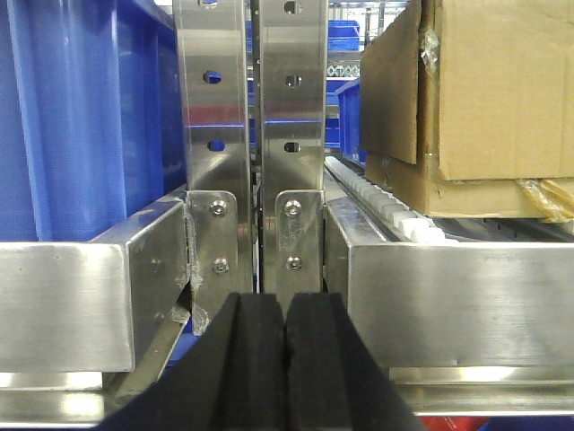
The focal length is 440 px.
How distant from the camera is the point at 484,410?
0.772 ft

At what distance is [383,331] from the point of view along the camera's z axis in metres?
0.228

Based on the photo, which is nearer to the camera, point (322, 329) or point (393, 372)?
point (322, 329)

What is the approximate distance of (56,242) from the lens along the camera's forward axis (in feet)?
0.716

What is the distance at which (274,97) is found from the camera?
0.323 metres

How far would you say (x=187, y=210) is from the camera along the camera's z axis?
13.16 inches

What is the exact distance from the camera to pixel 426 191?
1.161ft

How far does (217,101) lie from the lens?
0.317 m

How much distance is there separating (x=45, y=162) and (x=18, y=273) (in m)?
0.067

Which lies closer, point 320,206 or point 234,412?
point 234,412

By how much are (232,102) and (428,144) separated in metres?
0.166

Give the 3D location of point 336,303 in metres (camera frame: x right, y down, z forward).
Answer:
(0.014, 0.024, 0.099)

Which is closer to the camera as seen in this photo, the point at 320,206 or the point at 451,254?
the point at 451,254

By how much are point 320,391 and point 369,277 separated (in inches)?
6.33

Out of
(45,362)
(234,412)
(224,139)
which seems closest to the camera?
(234,412)

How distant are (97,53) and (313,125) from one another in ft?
0.498

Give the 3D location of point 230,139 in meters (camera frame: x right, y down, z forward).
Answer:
(-0.034, -0.042, 0.326)

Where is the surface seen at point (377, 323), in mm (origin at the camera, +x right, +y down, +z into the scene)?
(52, 65, 227)

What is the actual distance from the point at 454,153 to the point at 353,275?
0.596ft

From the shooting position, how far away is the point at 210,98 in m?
0.316

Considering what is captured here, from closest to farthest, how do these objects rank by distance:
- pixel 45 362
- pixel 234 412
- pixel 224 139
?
pixel 234 412 < pixel 45 362 < pixel 224 139

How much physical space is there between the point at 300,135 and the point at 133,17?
141 millimetres

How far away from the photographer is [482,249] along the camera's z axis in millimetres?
223
